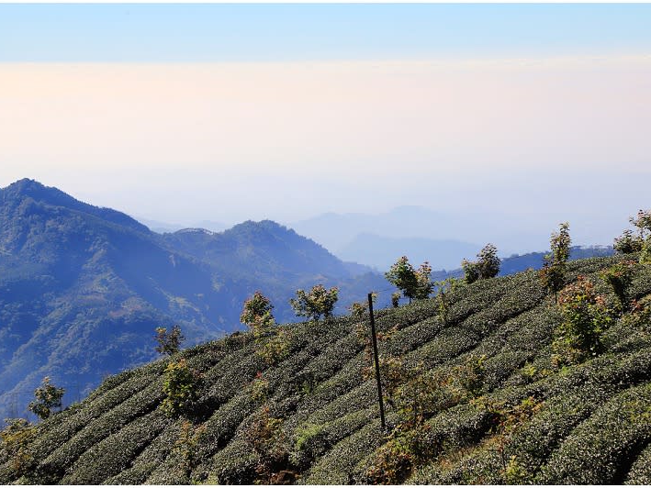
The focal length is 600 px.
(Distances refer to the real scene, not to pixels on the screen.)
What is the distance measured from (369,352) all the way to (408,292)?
59.4ft

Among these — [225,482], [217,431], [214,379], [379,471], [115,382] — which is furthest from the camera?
[115,382]

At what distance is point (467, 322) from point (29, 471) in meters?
36.3

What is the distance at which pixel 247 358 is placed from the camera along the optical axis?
181ft

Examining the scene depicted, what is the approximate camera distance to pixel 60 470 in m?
46.0

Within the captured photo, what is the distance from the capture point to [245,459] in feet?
121

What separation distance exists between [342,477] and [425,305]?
2773 cm

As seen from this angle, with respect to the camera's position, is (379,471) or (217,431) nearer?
(379,471)

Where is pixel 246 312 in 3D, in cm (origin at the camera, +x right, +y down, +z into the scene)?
(-879, 763, 6666)

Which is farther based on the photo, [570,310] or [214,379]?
[214,379]

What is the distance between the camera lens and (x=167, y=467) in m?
40.4

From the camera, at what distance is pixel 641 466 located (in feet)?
71.0

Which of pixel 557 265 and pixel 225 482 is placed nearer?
pixel 225 482

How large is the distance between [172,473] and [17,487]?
1003 cm

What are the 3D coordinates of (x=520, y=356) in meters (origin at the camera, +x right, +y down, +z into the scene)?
(12.32, 7.13, 37.83)

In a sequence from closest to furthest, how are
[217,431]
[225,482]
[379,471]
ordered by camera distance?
[379,471] < [225,482] < [217,431]

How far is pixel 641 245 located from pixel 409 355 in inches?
1070

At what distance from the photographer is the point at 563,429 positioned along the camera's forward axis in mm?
25319

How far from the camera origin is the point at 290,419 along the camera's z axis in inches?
1642

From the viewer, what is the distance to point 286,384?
4757 cm

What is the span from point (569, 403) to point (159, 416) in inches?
1317

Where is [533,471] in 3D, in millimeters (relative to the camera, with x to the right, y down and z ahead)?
(8273, 9066, 23826)

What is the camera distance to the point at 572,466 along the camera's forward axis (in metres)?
22.8
